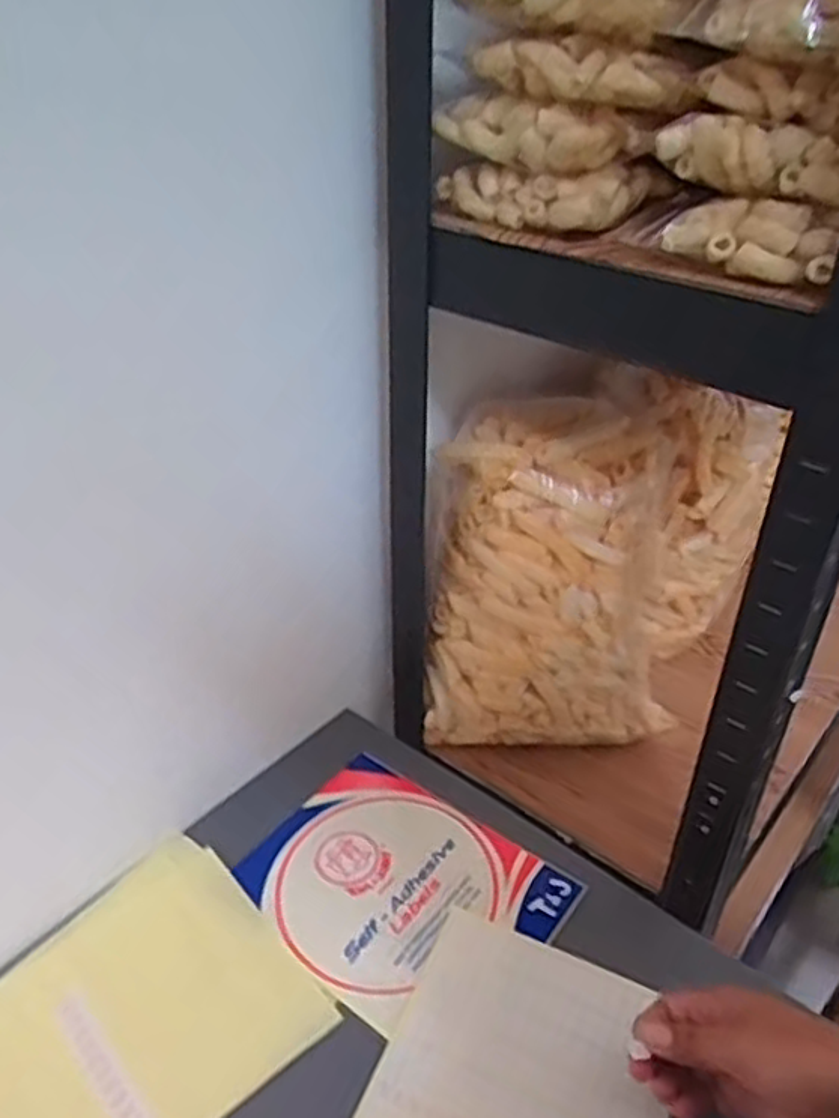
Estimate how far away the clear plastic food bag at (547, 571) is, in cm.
70.4
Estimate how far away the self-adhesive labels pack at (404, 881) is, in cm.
63.0
